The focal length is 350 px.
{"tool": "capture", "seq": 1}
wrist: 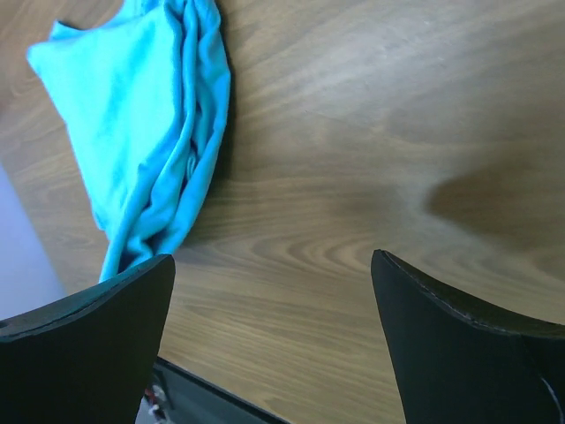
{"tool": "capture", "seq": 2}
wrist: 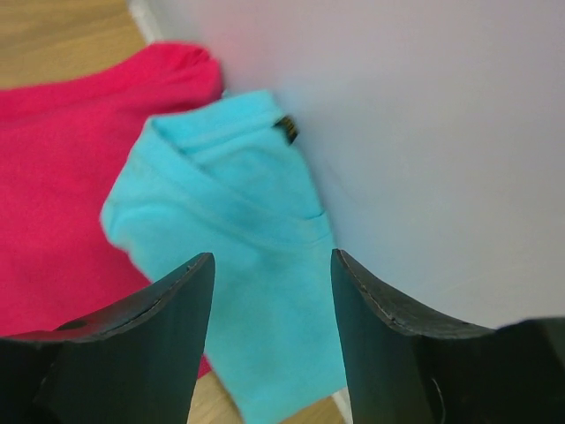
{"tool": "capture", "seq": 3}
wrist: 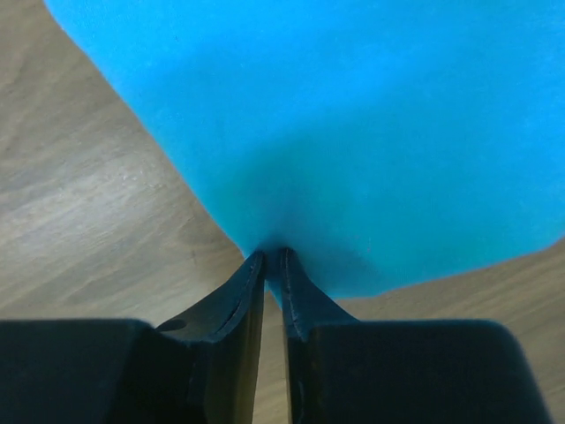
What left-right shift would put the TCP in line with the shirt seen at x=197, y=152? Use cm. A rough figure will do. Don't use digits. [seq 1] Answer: Left: four centimetres
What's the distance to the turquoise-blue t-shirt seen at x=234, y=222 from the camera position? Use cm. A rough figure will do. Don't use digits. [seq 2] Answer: Twenty-two centimetres
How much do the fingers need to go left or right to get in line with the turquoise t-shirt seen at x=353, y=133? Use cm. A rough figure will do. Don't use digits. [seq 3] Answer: Right: three centimetres
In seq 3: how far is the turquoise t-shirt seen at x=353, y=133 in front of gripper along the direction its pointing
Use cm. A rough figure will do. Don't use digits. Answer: Three centimetres
